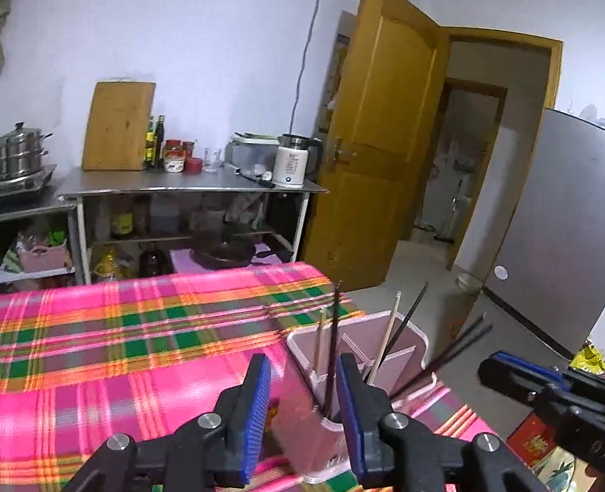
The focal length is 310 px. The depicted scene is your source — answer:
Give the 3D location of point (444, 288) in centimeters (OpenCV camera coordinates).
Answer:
(125.8, 35.6, 250.1)

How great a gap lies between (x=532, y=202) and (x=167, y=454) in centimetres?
120.3

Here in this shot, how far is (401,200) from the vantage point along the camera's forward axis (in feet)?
6.531

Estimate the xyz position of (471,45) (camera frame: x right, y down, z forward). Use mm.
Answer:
(1760, -2216, 2387)

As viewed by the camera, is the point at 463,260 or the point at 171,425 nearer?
the point at 171,425

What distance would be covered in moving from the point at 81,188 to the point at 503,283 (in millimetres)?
1656

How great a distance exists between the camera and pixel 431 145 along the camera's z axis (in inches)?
125.60

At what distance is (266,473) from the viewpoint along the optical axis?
0.254 meters

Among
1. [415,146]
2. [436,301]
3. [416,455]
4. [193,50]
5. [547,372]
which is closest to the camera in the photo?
[416,455]

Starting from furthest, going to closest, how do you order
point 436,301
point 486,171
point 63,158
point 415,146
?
point 486,171, point 436,301, point 415,146, point 63,158

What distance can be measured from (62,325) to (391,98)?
1.774m

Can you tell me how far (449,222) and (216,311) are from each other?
392.9 cm

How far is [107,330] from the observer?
393 mm

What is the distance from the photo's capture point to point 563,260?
0.773m

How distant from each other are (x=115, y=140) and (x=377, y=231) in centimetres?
163.9

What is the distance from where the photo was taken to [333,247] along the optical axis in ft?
5.955

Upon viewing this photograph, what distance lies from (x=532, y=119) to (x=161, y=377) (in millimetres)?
3126

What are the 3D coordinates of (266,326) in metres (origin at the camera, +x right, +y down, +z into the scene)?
(-0.061, 0.132, 0.493)

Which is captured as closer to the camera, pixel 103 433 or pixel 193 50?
pixel 103 433

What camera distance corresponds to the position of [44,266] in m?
0.876

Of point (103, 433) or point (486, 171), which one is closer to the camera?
point (103, 433)

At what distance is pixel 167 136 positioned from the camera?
4.571 feet

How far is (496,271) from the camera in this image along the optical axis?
1.018m
